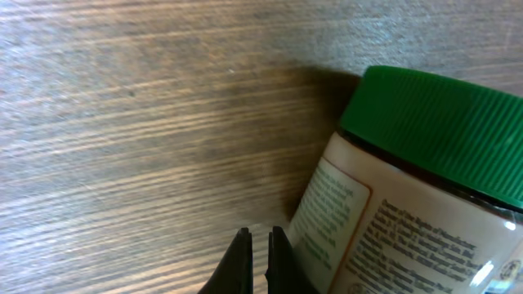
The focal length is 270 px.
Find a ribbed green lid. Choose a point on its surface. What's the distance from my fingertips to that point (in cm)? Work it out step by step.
Where the fingertips would meet: pixel (259, 241), depth ≈ 9.5 cm
Ribbed green lid: pixel (442, 121), depth ≈ 6.4 cm
Ahead = object depth − fingertip depth = 6.4 − 9.5 = -3.1 cm
Right of the fingertips ≈ 4.5 cm
Down from the fingertips ≈ -4.0 cm
Distance = √(ahead² + right² + down²) = √((-3.1)² + 4.5² + (-4.0)²) = 6.8 cm
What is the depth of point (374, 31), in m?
0.106
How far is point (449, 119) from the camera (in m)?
0.063
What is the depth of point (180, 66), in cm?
9.2
